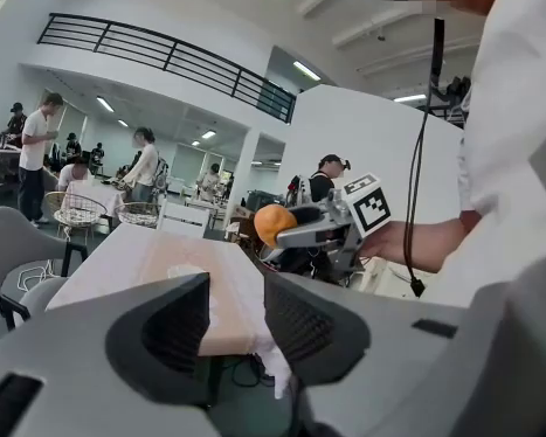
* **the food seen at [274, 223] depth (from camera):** 29 cm.
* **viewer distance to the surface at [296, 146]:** 367 cm.
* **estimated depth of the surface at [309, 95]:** 346 cm.
